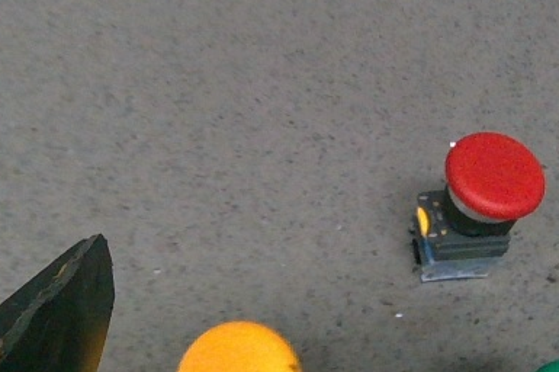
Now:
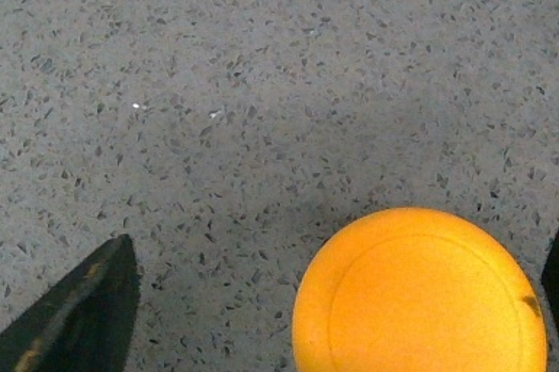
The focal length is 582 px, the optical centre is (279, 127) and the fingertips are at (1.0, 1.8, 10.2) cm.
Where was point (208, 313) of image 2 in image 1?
out of view
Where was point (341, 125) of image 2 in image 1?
[241, 278]
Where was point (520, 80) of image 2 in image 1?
[361, 246]
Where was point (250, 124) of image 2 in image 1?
[180, 277]
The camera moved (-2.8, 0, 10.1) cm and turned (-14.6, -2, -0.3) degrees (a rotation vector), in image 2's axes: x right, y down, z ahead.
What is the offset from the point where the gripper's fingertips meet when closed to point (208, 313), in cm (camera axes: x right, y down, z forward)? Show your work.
Match in image 1: out of view, so can't triangulate
Depth: about 15.7 cm
Right of the camera = (x - centre x) * depth / focal length = (208 - 279) * 15.7 / 582 = -1.9 cm
Down from the camera = (y - centre y) * depth / focal length = (313 - 127) * 15.7 / 582 = 5.0 cm
From the fingertips = (right, down, depth) - fingertips = (-1.9, 5.0, 15.7) - (1.0, 1.8, 10.2) = (-2.9, 3.2, 5.5) cm
Between the fingers? no
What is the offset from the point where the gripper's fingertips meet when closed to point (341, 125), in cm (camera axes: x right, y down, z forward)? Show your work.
Match in image 1: (241, 278)
Lens distortion: small
With the camera's turn undone = (241, 278) rotated by (14.6, 2, 0.3) degrees = (262, 126)
Shift in x = 262 - 341 = -79 px
Pixels from centre = 262 - 279 = -17 px
Depth = (focal length * move right - pixels from centre * move ahead) / shift = (582 * (-2.8) - (-17) * 10.1) / (-79) = (-1629.6 - (-171.7)) / (-79) = -1457.9 / (-79) = 18.5 cm
Right of the camera = (x - centre x) * depth / focal length = (341 - 279) * 18.5 / 582 = 2.0 cm
Down from the camera = (y - centre y) * depth / focal length = (125 - 127) * 18.5 / 582 = -0.1 cm
From the fingertips = (right, down, depth) - fingertips = (2.0, -0.1, 18.5) - (1.0, 1.8, 10.2) = (1.0, -1.9, 8.3) cm
Between the fingers? no
